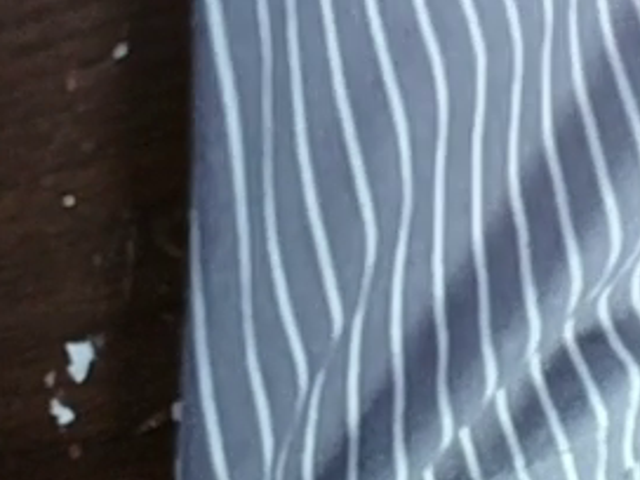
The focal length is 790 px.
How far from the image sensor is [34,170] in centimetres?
8.9

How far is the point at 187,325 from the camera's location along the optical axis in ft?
0.316

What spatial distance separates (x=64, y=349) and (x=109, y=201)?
0.063ft

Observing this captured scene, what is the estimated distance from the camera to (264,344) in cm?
9.8

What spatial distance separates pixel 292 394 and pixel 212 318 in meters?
0.014

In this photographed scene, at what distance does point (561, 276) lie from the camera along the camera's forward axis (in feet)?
0.350

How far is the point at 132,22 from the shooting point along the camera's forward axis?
0.090 meters

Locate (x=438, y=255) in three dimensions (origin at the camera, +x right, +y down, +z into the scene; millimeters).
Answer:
(15, 2, 102)

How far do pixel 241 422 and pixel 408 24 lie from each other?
5.5cm

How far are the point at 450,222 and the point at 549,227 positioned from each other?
0.015 metres

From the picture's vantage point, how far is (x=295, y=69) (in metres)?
0.096

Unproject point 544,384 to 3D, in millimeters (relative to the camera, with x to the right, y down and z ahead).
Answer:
(31, 20, 106)

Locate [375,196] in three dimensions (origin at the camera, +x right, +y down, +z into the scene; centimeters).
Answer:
(0.7, -0.5, 10.0)

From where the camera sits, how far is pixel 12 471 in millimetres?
93

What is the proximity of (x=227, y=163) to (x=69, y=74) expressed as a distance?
0.072ft

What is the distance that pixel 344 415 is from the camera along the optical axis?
0.331 ft

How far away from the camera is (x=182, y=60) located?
0.304 feet
